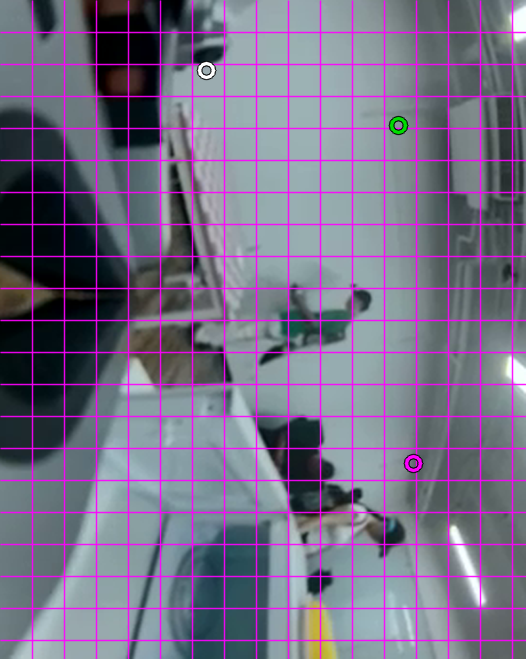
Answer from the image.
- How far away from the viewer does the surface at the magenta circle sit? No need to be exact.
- Depth: 4.6 m.
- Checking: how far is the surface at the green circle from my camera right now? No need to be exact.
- 2.3 m, roughly.
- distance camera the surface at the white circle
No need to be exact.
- It's about 2.1 m away.
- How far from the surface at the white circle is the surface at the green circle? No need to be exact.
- approx 2.0 m
